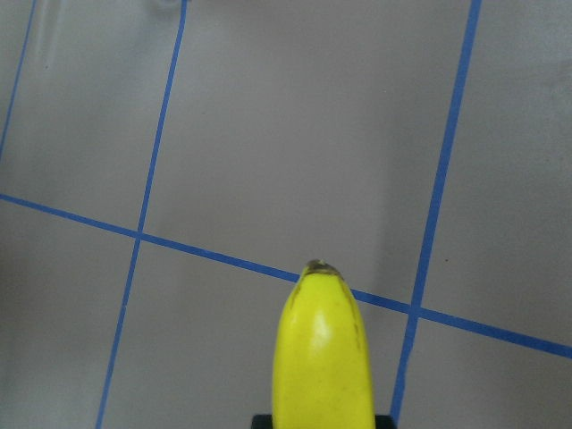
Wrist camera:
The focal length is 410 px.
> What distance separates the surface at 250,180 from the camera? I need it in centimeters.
52.4 centimeters
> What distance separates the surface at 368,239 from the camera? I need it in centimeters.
44.9 centimeters
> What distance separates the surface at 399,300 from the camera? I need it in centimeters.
42.7 centimeters
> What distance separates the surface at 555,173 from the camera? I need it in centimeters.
37.7 centimeters
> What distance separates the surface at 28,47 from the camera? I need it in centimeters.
78.0 centimeters
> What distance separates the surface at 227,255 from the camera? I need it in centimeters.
52.8 centimeters
